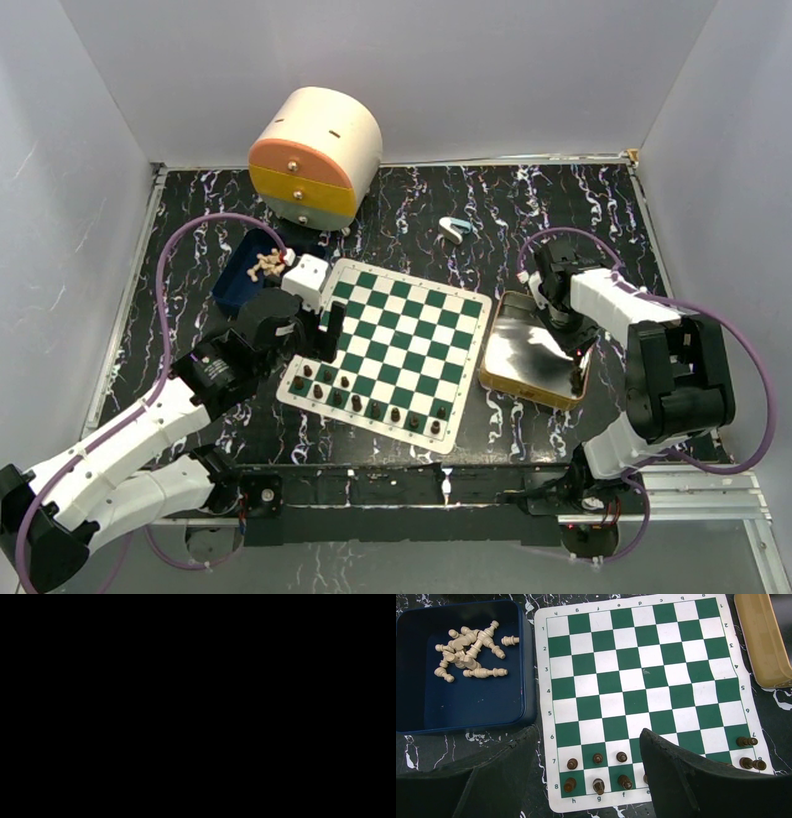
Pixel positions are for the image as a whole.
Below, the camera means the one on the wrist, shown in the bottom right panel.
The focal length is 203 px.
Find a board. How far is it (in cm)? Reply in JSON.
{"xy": [639, 673], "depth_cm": 32.6}
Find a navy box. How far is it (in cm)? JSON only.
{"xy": [466, 711], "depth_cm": 32.1}
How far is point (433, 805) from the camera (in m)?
0.055
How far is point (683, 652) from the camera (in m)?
0.330
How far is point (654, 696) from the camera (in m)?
0.317
